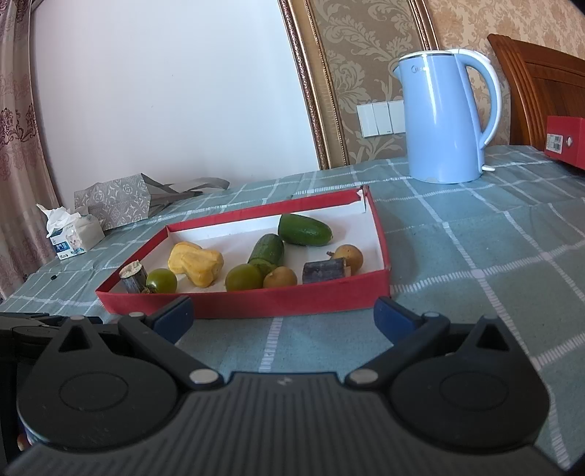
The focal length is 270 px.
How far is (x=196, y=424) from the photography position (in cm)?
4.0

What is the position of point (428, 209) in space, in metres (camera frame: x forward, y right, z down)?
(0.331, 0.195, -0.030)

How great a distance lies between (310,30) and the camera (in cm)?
57.6

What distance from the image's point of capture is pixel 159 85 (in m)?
0.777

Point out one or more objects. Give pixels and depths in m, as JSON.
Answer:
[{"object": "shallow red tray", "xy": [256, 302], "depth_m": 0.211}, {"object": "light blue kettle", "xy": [444, 117], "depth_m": 0.367}]

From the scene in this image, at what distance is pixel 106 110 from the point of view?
0.834 meters

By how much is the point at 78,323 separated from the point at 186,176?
907 mm

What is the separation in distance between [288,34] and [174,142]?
1.714 ft

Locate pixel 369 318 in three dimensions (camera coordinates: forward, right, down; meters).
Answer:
(0.191, 0.064, 0.065)

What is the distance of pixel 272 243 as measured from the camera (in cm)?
28.0

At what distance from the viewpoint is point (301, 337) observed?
7.59 inches

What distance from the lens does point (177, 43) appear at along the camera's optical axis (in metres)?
0.709

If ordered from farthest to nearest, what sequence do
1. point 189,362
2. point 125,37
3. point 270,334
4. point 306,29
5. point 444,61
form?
1. point 125,37
2. point 306,29
3. point 444,61
4. point 270,334
5. point 189,362

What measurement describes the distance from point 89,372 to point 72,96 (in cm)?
133.6

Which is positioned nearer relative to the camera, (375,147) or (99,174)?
(375,147)

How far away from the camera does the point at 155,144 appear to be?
868 mm

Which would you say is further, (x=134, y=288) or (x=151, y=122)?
(x=151, y=122)

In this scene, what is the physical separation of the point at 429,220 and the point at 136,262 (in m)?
0.369
